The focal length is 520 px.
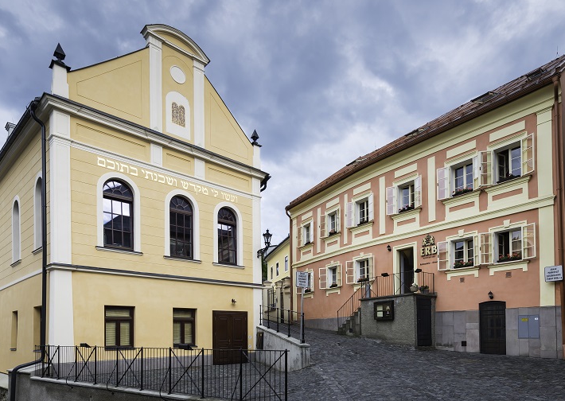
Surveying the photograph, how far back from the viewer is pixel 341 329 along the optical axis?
2201 cm

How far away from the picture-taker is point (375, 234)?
2263 cm

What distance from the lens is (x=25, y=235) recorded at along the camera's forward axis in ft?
55.0

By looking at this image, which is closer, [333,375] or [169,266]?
[333,375]

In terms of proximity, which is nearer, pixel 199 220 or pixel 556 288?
pixel 556 288

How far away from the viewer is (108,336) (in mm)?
14858

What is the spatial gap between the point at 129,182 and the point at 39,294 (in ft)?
13.4

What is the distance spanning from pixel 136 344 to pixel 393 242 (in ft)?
36.0

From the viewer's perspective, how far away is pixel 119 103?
16156mm

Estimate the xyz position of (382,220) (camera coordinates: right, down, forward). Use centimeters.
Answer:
(423, 85, 2229)

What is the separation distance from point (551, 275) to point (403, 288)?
21.8 feet

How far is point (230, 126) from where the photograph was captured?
783 inches

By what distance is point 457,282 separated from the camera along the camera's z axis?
59.5ft

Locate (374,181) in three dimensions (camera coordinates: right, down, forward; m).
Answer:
(4.02, -0.86, 22.94)

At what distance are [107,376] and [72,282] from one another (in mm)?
2669

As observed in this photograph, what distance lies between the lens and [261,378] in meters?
10.3

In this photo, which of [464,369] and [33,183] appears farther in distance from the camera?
[33,183]

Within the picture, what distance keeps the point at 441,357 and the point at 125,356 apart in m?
9.20

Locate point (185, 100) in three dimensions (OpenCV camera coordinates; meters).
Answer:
(-3.43, -3.55, 18.34)

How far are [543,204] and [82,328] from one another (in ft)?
45.2

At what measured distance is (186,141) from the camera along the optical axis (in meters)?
18.0
